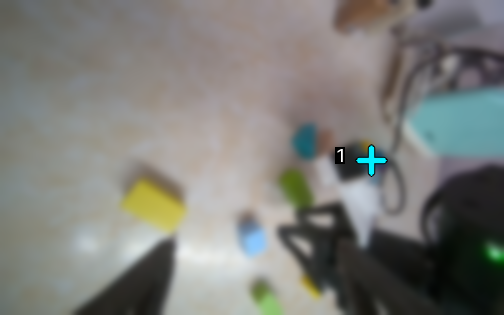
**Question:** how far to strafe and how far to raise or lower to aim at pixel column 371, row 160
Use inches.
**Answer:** right by 4.7; up by 0.0

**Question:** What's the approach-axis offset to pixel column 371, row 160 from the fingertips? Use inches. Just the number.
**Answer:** 3.6

